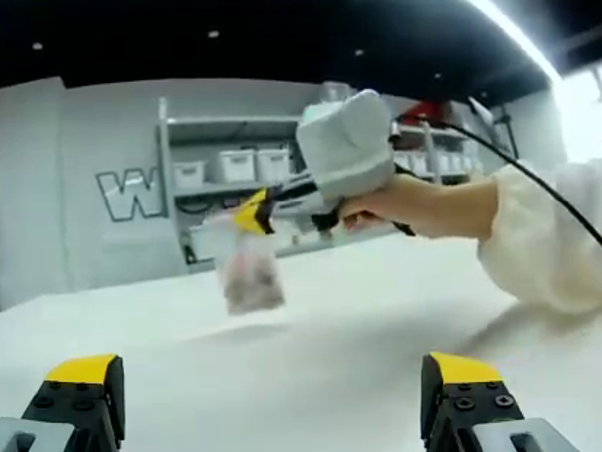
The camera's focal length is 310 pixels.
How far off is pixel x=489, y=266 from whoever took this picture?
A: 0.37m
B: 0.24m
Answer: B
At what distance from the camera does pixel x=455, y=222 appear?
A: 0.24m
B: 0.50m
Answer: A
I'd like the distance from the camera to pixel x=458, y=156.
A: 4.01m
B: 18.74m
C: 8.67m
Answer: A
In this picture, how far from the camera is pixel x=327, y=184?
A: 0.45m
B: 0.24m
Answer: B
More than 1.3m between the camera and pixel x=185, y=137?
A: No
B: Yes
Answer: B
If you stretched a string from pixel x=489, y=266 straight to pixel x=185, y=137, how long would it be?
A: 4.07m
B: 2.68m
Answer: B
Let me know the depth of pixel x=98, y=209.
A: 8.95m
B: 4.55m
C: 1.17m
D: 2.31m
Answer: D
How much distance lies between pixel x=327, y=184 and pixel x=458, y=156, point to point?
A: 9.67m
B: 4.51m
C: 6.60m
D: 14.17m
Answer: B
